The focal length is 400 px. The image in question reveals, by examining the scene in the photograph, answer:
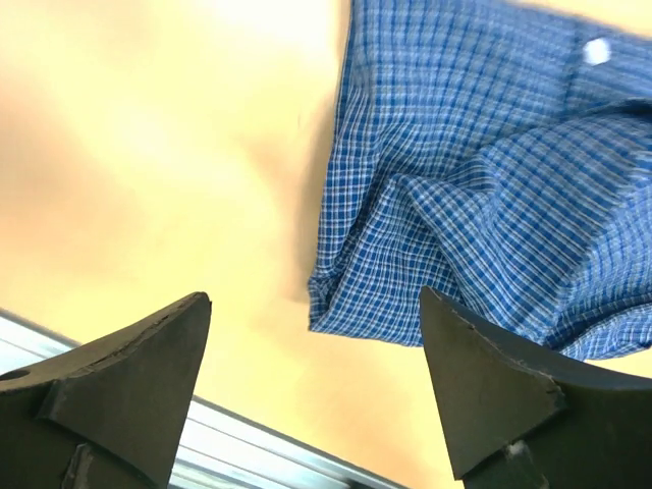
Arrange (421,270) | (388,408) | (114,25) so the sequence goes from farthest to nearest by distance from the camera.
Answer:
(388,408)
(421,270)
(114,25)

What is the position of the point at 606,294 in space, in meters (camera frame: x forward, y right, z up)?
(0.239, 0.167, -0.028)

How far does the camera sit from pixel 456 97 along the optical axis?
0.717ft

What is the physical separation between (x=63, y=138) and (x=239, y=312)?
0.145m

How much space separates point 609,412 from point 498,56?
0.706ft

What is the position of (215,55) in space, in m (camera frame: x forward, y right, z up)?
(0.206, -0.058, 0.099)

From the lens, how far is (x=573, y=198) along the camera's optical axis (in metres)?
0.211

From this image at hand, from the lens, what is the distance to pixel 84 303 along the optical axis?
25.6 centimetres

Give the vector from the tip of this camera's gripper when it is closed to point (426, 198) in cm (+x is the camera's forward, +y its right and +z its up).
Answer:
(7.4, 6.0, 4.7)

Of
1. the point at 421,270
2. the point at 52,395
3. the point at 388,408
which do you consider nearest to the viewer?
the point at 52,395

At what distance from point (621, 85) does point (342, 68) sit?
172 millimetres

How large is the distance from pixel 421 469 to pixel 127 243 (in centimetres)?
33.2

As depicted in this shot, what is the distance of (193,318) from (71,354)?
4.2 cm

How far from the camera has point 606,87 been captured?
0.240m

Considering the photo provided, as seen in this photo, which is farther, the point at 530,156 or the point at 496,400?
the point at 530,156

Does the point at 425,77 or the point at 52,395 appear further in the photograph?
the point at 425,77

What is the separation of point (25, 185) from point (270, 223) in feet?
0.446

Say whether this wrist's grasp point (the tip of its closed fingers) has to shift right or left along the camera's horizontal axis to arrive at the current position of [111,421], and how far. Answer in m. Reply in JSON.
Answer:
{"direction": "left", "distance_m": 0.039}

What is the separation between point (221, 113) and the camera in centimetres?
21.9

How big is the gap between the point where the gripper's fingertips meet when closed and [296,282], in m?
0.125

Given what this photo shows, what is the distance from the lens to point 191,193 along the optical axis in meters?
0.235

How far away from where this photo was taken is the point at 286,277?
270 mm

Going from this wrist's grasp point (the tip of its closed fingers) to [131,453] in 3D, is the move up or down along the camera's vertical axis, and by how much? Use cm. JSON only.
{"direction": "down", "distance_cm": 2.7}

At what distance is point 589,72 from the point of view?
0.236 metres

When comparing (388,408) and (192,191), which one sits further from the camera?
(388,408)

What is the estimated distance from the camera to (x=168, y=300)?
0.264 m

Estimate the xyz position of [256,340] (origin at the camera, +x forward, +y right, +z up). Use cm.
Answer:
(28.9, -5.1, -6.7)
